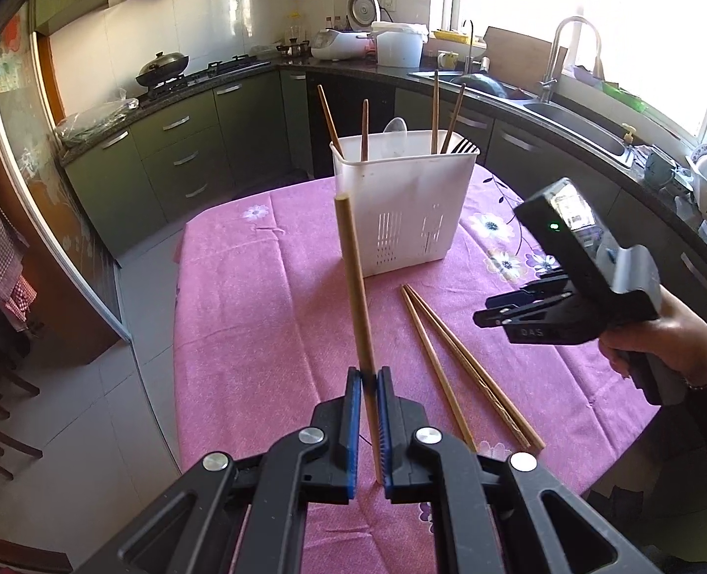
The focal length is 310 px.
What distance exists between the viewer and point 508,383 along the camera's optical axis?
27.5cm

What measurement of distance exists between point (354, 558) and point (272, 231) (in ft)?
1.36

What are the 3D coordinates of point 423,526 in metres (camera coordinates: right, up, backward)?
(0.057, -0.201, -0.192)

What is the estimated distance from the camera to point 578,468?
203 millimetres

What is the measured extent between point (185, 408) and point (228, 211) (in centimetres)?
33.6

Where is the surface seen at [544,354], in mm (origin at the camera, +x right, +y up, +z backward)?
(217, -75, -291)

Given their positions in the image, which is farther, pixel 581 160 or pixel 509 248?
pixel 581 160

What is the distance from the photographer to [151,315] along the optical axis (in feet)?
4.00

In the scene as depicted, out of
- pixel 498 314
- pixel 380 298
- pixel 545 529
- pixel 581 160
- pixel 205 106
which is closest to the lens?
pixel 545 529

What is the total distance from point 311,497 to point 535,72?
4.730ft

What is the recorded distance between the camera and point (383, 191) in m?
0.28

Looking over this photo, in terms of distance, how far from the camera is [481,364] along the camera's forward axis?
0.29 m

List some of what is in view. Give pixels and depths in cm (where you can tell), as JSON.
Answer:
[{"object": "wooden chopstick", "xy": [354, 280]}, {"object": "table", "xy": [250, 325], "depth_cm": 32.9}, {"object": "sink", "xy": [567, 112], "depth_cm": 79.0}, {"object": "white utensil holder", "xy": [402, 206], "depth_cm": 29.6}, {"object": "wok", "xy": [165, 68]}]

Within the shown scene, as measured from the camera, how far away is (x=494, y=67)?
963 millimetres

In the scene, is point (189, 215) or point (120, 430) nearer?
point (120, 430)

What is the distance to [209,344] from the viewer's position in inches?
12.36

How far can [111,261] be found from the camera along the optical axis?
4.509 feet

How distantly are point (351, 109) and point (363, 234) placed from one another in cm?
110.8
